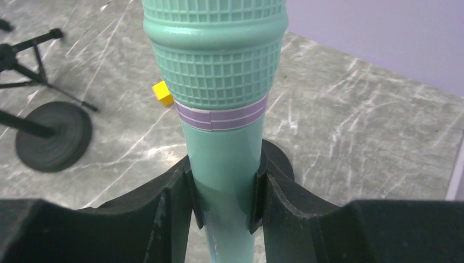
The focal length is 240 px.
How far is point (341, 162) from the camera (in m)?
0.317
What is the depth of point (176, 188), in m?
0.099
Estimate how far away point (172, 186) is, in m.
0.095
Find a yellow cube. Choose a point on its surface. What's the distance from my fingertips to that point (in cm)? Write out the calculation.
Where the fingertips would meet: at (227, 160), depth ≈ 14.9 cm
Yellow cube: at (163, 95), depth ≈ 33.8 cm
Forward = object depth − fingertip depth = 33.8 − 14.9 = 18.9 cm
Right of the fingertips ≈ -9.8 cm
Down from the fingertips ≈ -6.8 cm
Distance = √(forward² + right² + down²) = √(18.9² + (-9.8)² + (-6.8)²) = 22.3 cm
